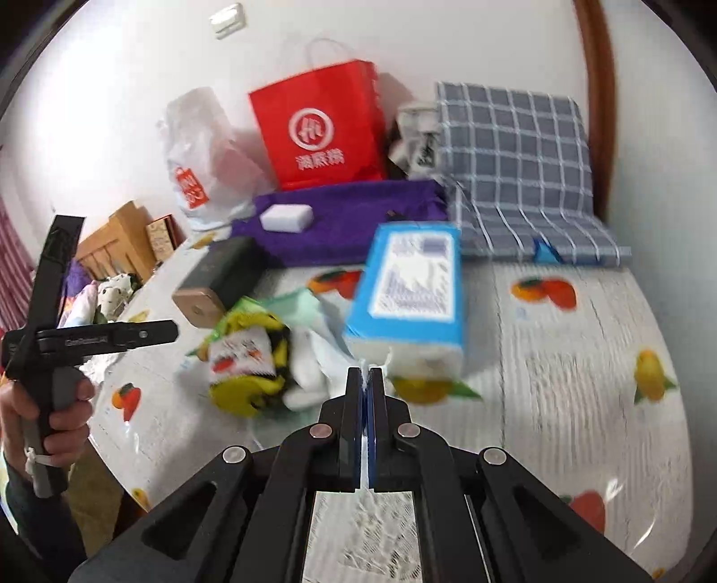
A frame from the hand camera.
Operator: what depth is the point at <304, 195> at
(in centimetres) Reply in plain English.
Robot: Relative to the camera, the point at <304, 195> sits at a depth of 50.6 cm.
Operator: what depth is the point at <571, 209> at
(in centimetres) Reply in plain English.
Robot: Relative to the camera, the point at <571, 209> sits at a depth of 33.8 cm.
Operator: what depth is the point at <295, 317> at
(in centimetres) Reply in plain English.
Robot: Relative to the camera, the point at <295, 317> sits at a depth of 27.4 cm.
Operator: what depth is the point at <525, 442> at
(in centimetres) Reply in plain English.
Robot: Relative to the camera, the point at <525, 442> sits at a depth of 16.2 cm.
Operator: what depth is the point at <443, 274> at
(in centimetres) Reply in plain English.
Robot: Relative to the camera, the point at <443, 274> sits at a depth of 22.6 cm.
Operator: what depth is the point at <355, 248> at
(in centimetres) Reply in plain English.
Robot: Relative to the camera, the point at <355, 248> sits at a depth of 33.2 cm.
